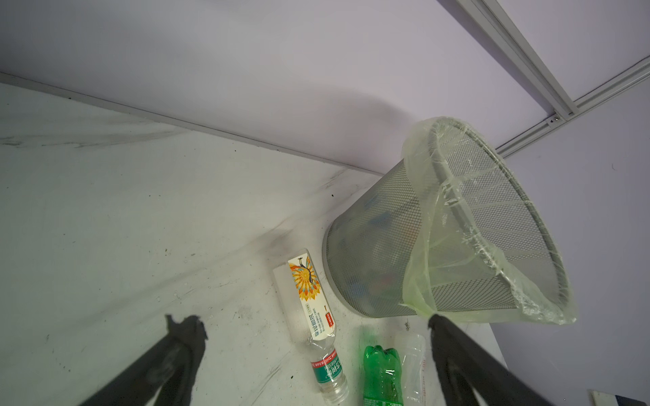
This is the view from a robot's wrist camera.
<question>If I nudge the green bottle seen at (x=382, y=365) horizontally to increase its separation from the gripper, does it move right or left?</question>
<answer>Right.</answer>
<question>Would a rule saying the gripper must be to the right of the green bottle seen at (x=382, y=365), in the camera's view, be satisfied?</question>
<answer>No.</answer>
